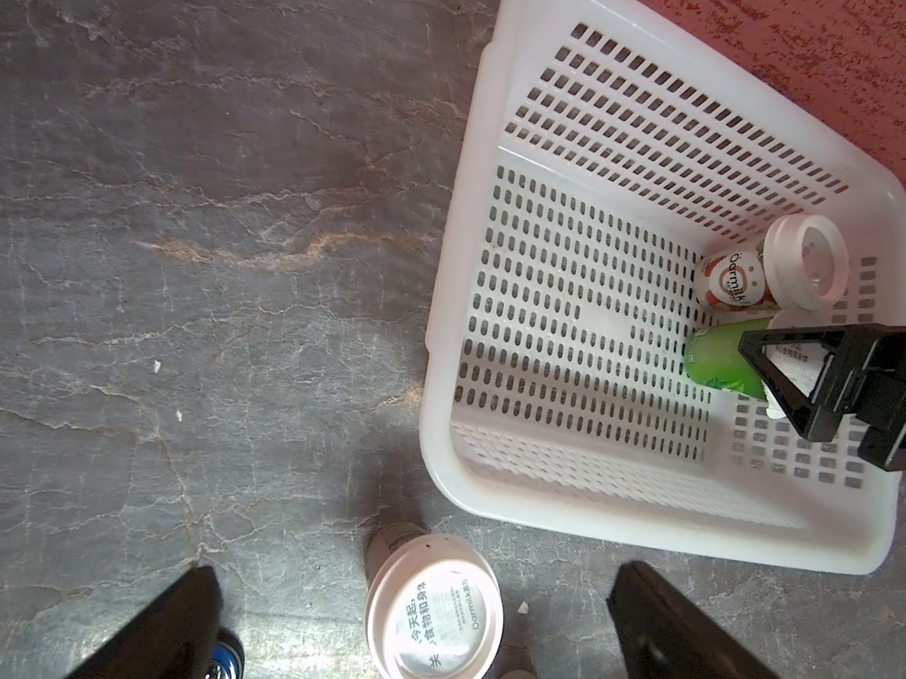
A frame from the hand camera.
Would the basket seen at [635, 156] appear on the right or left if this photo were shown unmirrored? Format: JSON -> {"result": "right"}
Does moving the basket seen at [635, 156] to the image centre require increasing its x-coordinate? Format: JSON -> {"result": "no"}
